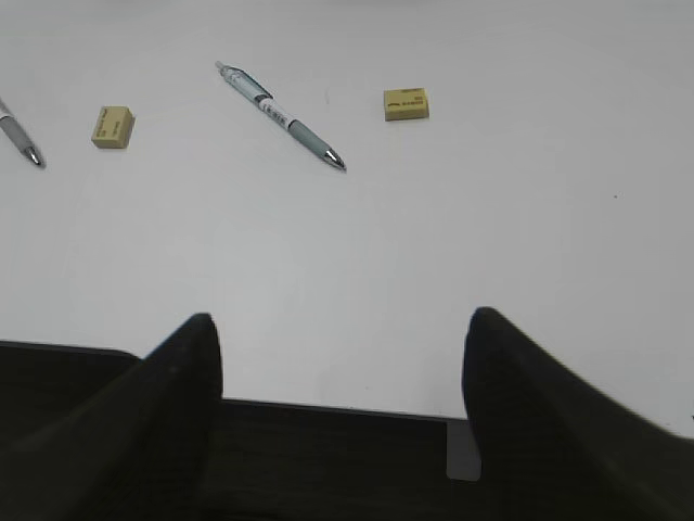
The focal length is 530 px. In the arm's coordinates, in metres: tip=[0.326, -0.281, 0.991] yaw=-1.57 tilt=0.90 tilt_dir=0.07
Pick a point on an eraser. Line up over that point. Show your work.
Eraser: at (406, 103)
Where the gripper would land: (379, 494)
Gap right in the image ≈ 0.036 m
Gap up in the image ≈ 0.244 m
Image right, in the arm's axes = (cos(yaw), sin(yaw)) = (cos(-1.57), sin(-1.57)) = (0.001, -1.000)
Image up, in the arm's axes = (-sin(yaw), cos(yaw)) = (1.000, 0.001)
Move = gap right * image right + gap up * image up = 0.036 * (0.001, -1.000) + 0.244 * (1.000, 0.001) = (0.244, -0.036) m
Goal = tip + move = (0.326, -0.281) + (0.244, -0.036) = (0.570, -0.317) m
Distance to move = sqrt(0.244^2 + (-0.036)^2) = 0.247 m
Already lined up (within 0.02 m)? 0.247 >= 0.02, so no
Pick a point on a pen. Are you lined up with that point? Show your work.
Pen: at (236, 78)
Where the gripper would land: (379, 494)
Gap right in the image ≈ -0.097 m
Gap up in the image ≈ 0.279 m
Image right, in the arm's axes = (cos(yaw), sin(yaw)) = (cos(-1.57), sin(-1.57)) = (0.001, -1.000)
Image up, in the arm's axes = (-sin(yaw), cos(yaw)) = (1.000, 0.001)
Move = gap right * image right + gap up * image up = -0.097 * (0.001, -1.000) + 0.279 * (1.000, 0.001) = (0.279, 0.097) m
Goal = tip + move = (0.326, -0.281) + (0.279, 0.097) = (0.605, -0.184) m
Distance to move = sqrt(0.279^2 + 0.097^2) = 0.295 m
Lined up (within 0.02 m)? 0.295 >= 0.02, so no
